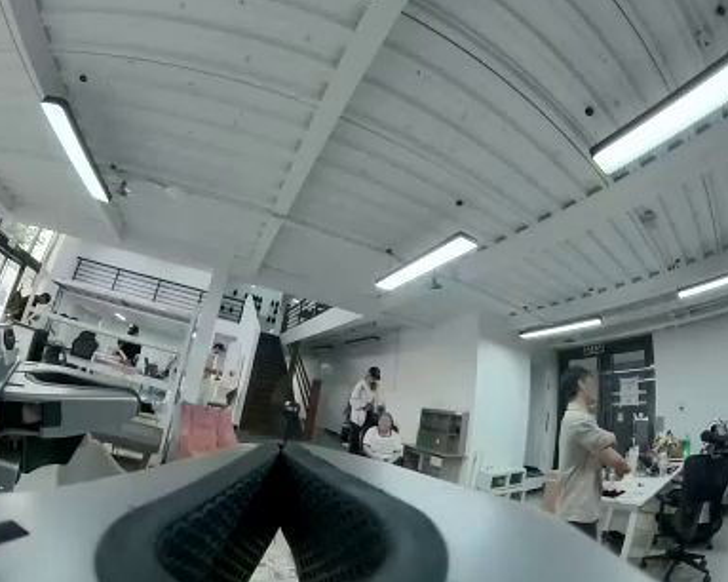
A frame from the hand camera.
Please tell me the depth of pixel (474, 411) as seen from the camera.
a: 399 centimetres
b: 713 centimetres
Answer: a
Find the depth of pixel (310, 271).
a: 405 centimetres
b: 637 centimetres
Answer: a
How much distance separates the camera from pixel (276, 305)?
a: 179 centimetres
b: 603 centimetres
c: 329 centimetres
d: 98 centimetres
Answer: b
